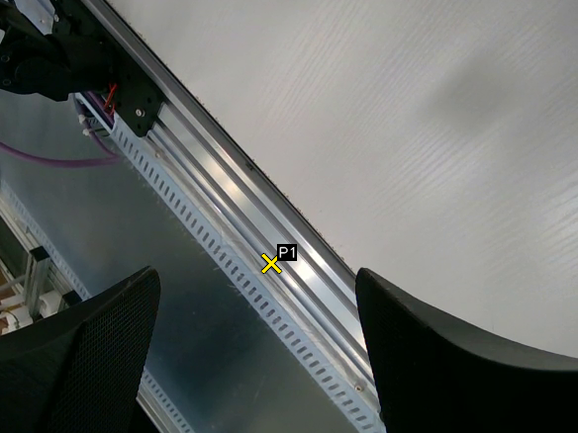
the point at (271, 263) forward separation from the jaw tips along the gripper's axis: 15.9cm
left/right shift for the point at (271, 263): Right by 1.2cm
